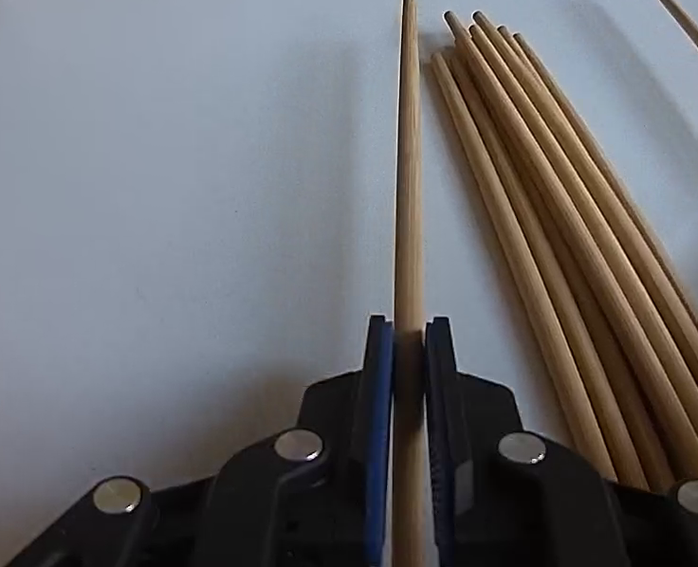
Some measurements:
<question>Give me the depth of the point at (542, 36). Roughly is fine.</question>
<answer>20 centimetres</answer>
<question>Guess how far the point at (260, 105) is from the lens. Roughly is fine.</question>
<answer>19 centimetres</answer>
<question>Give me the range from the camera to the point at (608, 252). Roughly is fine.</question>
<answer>15 centimetres</answer>
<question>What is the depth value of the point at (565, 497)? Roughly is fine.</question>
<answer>7 centimetres</answer>
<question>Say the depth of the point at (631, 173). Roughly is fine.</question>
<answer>17 centimetres</answer>
